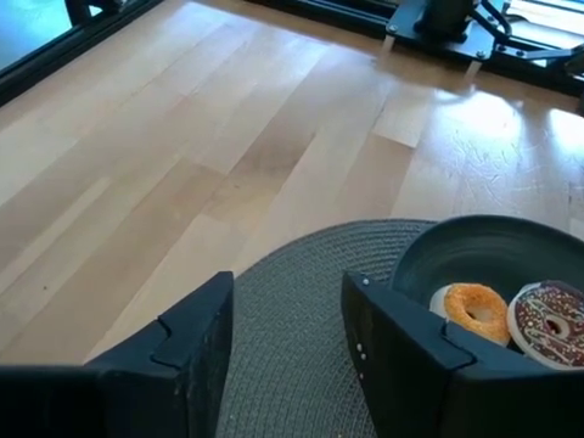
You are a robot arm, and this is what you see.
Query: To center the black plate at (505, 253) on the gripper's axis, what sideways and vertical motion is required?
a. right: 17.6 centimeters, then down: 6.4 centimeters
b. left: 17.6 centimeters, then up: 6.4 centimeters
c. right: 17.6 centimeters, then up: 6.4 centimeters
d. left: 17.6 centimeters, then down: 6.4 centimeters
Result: a.
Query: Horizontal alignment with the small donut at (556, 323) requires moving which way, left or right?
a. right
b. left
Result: a.
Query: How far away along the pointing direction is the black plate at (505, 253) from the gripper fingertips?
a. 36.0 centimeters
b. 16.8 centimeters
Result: b.
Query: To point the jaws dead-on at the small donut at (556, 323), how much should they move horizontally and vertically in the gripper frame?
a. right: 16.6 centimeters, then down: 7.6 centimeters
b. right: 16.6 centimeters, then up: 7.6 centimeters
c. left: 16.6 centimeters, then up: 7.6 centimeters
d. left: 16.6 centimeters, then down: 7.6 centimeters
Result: a.
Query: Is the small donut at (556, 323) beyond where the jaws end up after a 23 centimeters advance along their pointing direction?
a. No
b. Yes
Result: a.
